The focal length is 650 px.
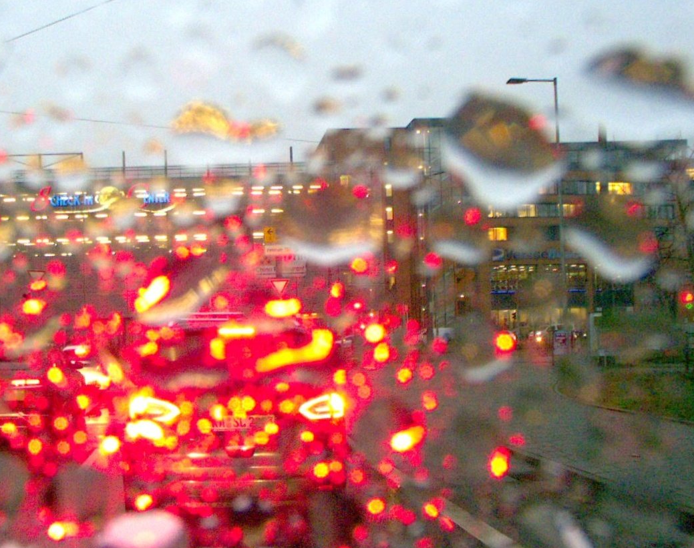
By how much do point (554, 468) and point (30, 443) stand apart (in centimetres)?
723

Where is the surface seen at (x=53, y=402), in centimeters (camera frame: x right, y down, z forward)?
(-455, 192, 917)

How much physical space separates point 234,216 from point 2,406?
18.7 metres

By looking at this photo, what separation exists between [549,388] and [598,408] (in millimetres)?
3578

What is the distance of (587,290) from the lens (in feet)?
61.4

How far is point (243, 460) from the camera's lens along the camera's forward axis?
15.1 feet

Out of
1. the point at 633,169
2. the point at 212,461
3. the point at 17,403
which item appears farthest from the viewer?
the point at 633,169

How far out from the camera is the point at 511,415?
11331mm

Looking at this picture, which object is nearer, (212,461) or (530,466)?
(212,461)

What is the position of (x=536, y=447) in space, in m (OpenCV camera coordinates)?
(2.29, 2.21, 8.74)

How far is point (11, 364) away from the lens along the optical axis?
29.8 ft

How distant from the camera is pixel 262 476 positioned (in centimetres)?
457

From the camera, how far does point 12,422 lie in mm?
8931

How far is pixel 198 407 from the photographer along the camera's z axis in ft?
15.1

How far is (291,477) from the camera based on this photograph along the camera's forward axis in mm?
4679

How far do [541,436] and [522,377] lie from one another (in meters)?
9.08

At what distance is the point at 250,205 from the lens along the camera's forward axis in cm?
2715

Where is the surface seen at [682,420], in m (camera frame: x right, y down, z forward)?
(4.58, 2.10, 10.16)

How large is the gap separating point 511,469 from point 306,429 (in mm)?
3992

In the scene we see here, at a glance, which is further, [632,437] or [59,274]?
[59,274]

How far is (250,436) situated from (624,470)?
4.54 m

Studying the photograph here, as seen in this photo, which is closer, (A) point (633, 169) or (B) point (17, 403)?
(B) point (17, 403)

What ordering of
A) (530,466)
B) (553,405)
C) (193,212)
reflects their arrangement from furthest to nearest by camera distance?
(193,212) > (553,405) > (530,466)
